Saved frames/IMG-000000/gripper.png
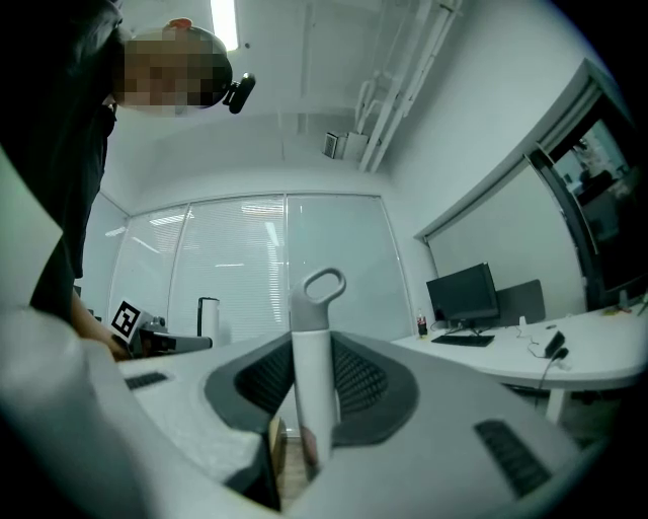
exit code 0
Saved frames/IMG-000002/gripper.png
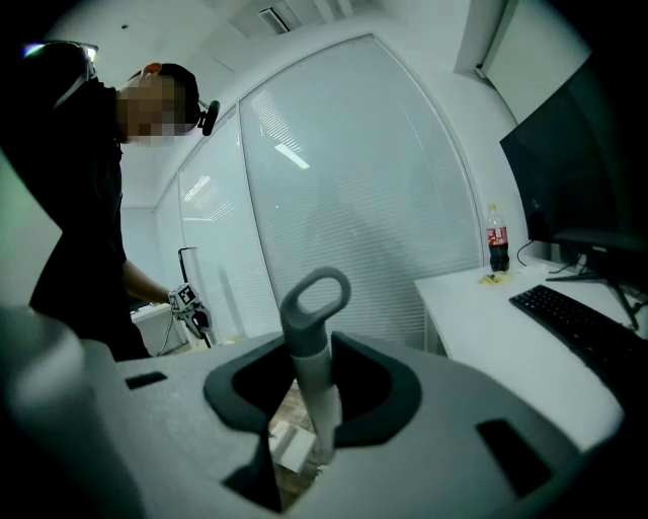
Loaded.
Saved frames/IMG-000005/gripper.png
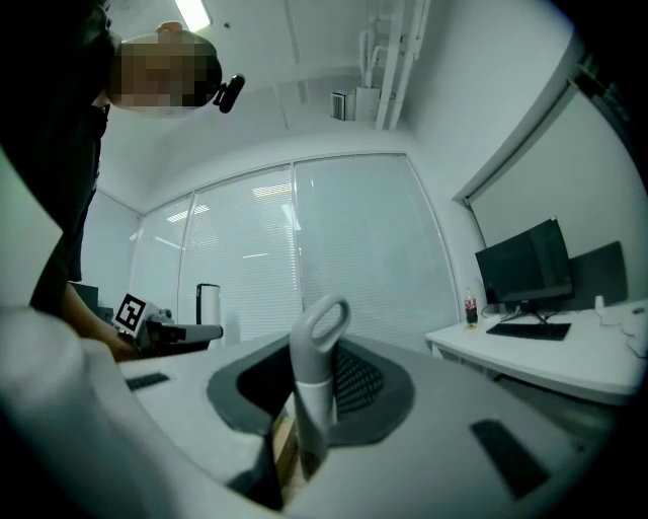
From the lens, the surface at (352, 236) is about 1.1 m away.
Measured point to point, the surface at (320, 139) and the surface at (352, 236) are 1.2 m apart.
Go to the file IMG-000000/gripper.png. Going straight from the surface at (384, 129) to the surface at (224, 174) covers 2.0 m.
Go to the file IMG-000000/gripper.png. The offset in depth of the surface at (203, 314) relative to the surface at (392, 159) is -0.9 m.
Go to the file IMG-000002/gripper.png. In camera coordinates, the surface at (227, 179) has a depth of 1.0 m.
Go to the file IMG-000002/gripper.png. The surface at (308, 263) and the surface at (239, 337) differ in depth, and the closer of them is the surface at (308, 263).
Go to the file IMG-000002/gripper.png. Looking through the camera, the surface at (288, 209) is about 0.8 m away.
